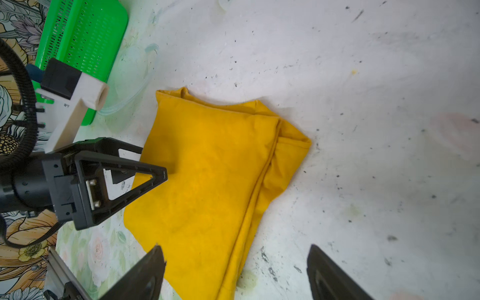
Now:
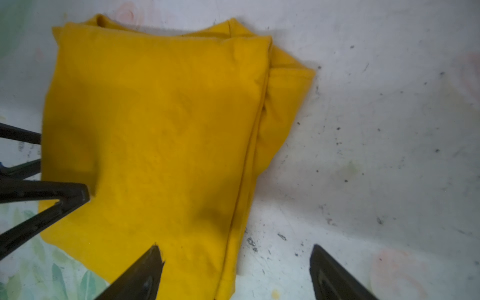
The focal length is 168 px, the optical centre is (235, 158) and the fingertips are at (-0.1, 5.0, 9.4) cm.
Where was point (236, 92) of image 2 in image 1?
[252, 151]
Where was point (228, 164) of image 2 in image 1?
[238, 199]
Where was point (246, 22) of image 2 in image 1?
[265, 101]
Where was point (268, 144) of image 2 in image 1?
[270, 189]
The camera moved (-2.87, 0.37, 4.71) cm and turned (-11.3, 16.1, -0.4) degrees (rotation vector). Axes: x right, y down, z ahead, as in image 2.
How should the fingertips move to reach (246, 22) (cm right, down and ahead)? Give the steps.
Same point in image 1: (265, 101)
Lens distortion: small
Without the rotation = (265, 101) rotated by (11.3, -16.1, 0.4) degrees = (218, 62)
Shift in y = 62 − 22 = 40 px
Pixels from centre = 62 − 158 = -96 px
Depth = (focal length × move down − pixels from centre × move ahead) ÷ shift = (168 × 0.37 − (-96) × 4.71) ÷ 40 = (62.16 − (-452.16)) ÷ 40 = 514.32 ÷ 40 = 12.9 cm
Right of the camera ≈ 0.8 cm
Down from the camera ≈ -9.8 cm
From the fingertips = (right, down, depth) − fingertips = (0.8, -9.8, 12.9) − (-0.1, 5.0, 9.4) = (0.9, -14.8, 3.5) cm
Between the fingers? no
